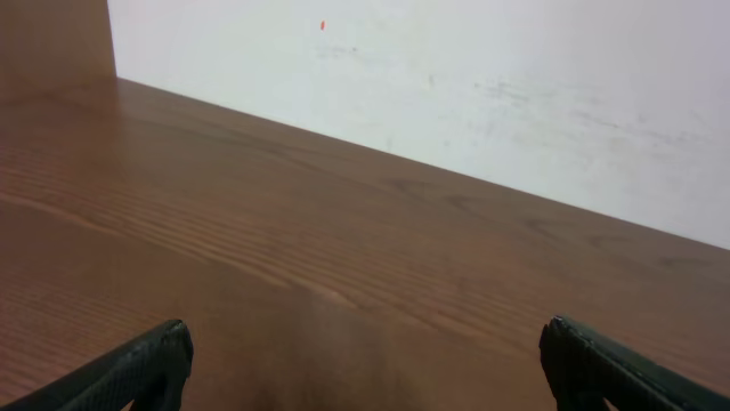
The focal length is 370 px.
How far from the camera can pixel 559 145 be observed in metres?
0.553

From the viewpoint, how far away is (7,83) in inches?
18.86

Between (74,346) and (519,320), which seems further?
(519,320)

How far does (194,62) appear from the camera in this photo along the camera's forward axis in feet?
1.929

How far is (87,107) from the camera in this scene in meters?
0.507

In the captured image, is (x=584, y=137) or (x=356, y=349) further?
(x=584, y=137)

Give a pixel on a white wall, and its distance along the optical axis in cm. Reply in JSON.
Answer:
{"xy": [457, 69], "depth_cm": 52.7}

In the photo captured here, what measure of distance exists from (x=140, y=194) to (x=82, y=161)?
92mm

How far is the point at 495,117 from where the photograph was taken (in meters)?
0.550

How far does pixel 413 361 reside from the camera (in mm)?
285

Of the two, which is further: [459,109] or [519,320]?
[459,109]

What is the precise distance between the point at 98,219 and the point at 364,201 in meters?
0.274

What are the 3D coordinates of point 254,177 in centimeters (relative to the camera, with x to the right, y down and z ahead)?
(-13.8, -3.5, 45.3)

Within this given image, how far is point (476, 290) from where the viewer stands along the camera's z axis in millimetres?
372

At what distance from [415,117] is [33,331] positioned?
1.612 ft

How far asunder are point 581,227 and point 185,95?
2.166 ft

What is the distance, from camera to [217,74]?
59.1 centimetres

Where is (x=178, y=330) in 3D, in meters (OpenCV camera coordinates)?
(-0.046, 0.030, 0.089)
